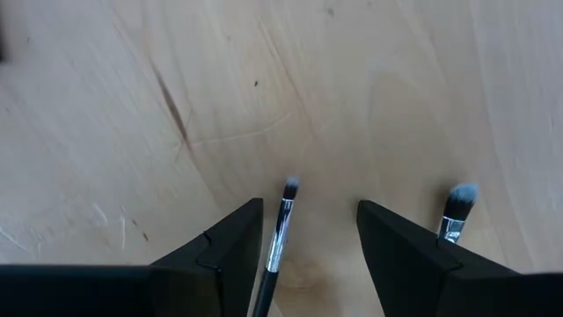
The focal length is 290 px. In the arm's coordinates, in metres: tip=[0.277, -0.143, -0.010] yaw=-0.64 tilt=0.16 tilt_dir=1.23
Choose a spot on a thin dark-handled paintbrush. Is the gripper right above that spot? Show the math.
Thin dark-handled paintbrush: at (281, 231)
Where the gripper would land: (310, 210)
Error right in the image ≈ -0.011 m
Error up in the image ≈ -0.008 m
Image right, in the arm's axes = (cos(yaw), sin(yaw)) = (cos(-0.64), sin(-0.64)) = (0.802, -0.597)
Image up, in the arm's axes = (-sin(yaw), cos(yaw)) = (0.597, 0.802)
Move = error right × image right + error up × image up = -0.011 × (0.802, -0.597) + (-0.008) × (0.597, 0.802) = (-0.014, 0.000) m
New position = tip + move = (0.277, -0.143) + (-0.014, 0.000) = (0.263, -0.143) m
Length of the move = √((-0.014)² + 0.000²) = 0.014 m
Lined up (within 0.02 m)? 0.014 < 0.02, so yes
